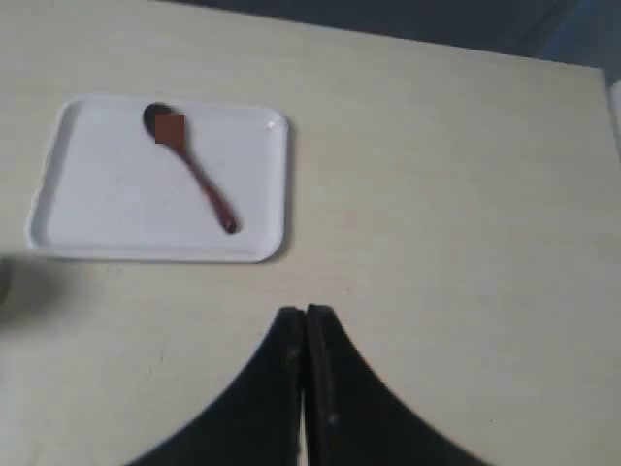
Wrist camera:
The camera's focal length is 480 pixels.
Depth of the spot at column 514, row 316 from the viewer? 20.2 inches
Depth of the spot at column 358, row 149 from the viewer? 23.0 inches
Depth of the spot at column 238, row 360 from the viewer? 18.2 inches
Depth of the spot at column 330, row 257 from the viewer? 20.4 inches
